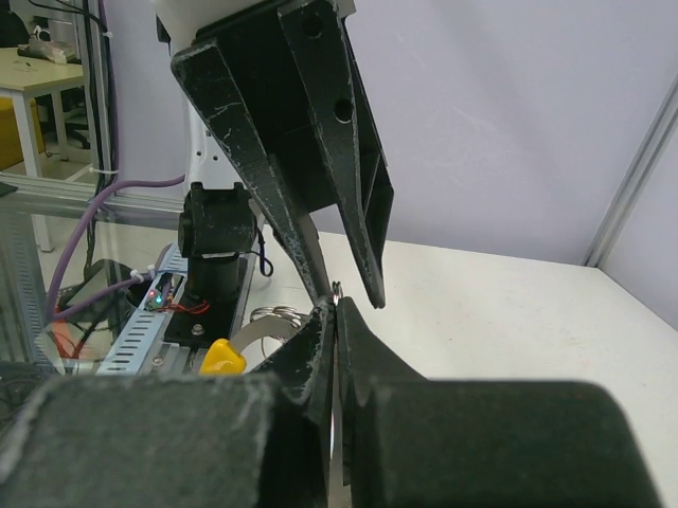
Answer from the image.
**Question:** Is the separation between the spot at 271,254 and the camera under 400 millimetres? Yes or no?
**Answer:** no

**Question:** The spot at 315,287 vs the spot at 447,188: is the first one farther from the camera? Yes or no?
**Answer:** no

**Question:** Can you see whether the spot at 234,125 or the spot at 440,16 is farther from the camera? Tell me briefly.
**Answer:** The spot at 440,16, by depth.

**Question:** Let me know the depth of the spot at 22,374. (in mm) Tell me briefly.
**Answer:** 932 millimetres.

**Question:** Along the viewing direction, how far away is the spot at 467,114 in mm? Tell me briefly.
**Answer:** Depth: 753 millimetres.

**Question:** How far would I have to move to get from the spot at 440,16 to the spot at 22,374 in a straight line in mm? Tell me briefly.
**Answer:** That's roughly 1142 millimetres.

